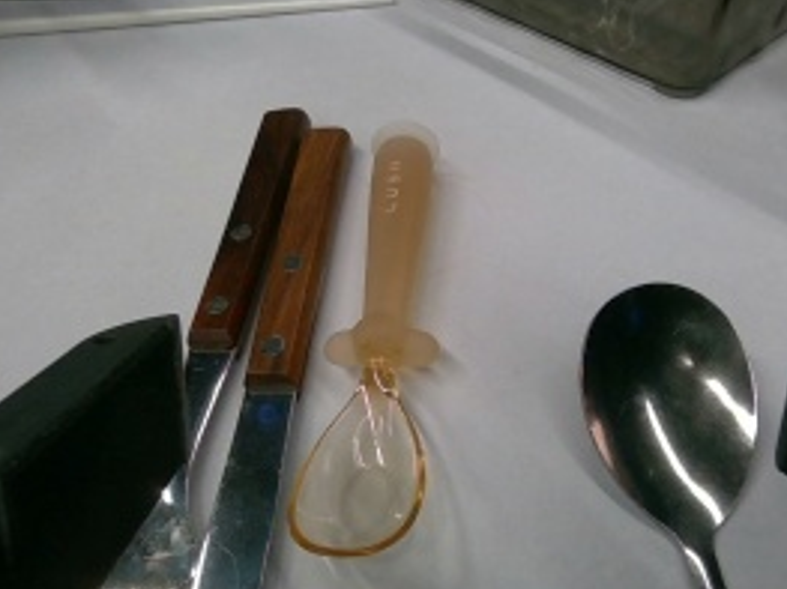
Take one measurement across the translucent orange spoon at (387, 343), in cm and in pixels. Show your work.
Actual span ≈ 2.5 cm
Endpoints: (336, 332), (438, 355)
Apparent span = √((438 - 336)² + (355 - 332)²) = 105 px
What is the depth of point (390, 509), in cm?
13.3
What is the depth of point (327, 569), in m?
0.128
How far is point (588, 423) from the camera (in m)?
0.133
